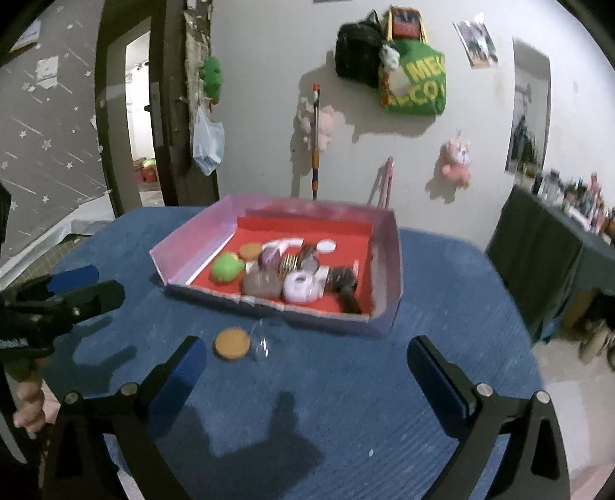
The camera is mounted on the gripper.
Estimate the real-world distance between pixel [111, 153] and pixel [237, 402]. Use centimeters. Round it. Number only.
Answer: 248
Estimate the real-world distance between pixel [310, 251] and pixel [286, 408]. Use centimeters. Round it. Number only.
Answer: 23
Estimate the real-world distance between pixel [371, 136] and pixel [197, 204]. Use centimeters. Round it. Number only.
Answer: 94
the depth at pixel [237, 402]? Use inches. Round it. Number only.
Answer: 7
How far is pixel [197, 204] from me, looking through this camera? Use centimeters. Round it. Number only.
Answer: 106
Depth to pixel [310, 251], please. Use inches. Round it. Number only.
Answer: 14
